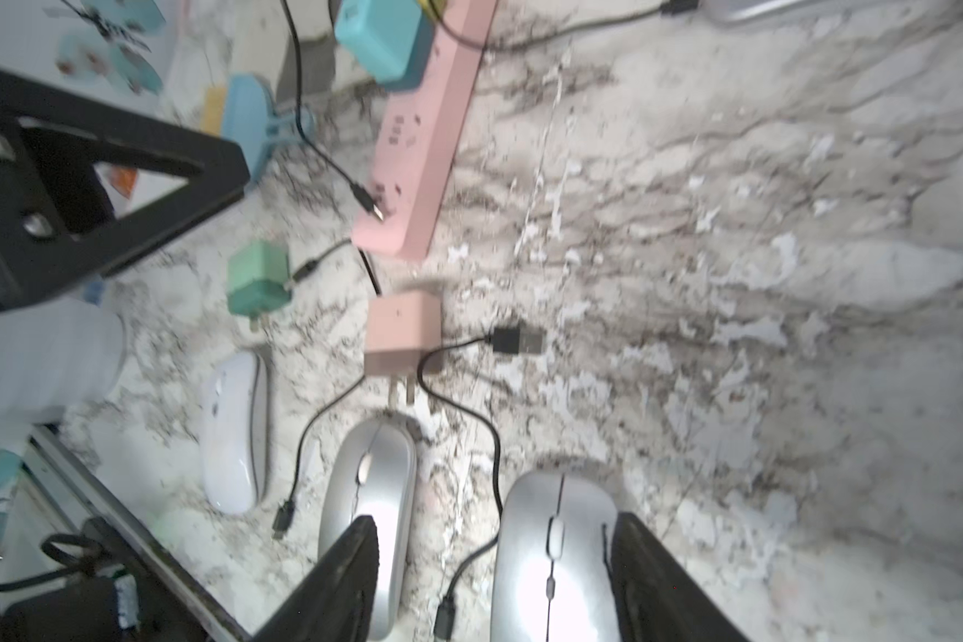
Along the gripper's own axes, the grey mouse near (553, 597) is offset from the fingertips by 3cm right, 7cm down and 3cm forward.
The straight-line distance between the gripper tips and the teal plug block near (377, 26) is 23cm.
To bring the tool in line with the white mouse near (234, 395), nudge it left.
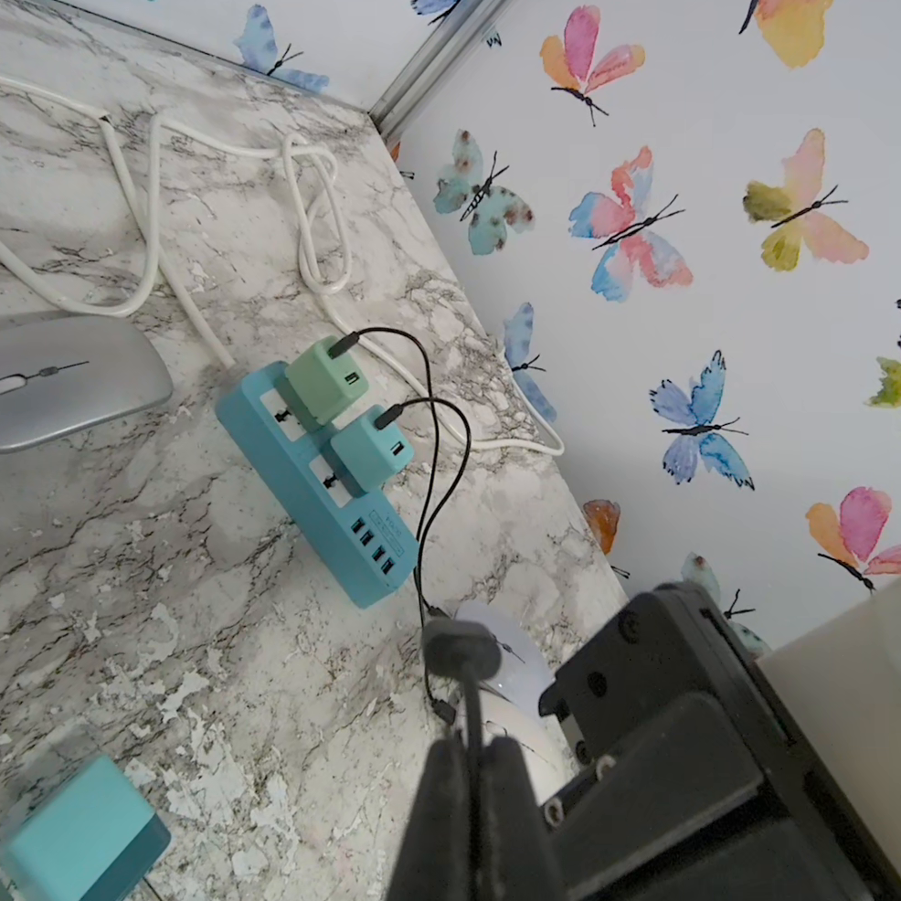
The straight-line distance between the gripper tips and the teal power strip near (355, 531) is 31cm.
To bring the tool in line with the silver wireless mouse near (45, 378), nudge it left.
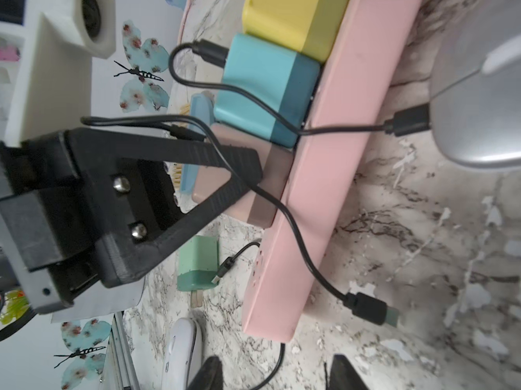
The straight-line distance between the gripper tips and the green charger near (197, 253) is 16cm.
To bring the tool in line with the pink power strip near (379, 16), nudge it right.
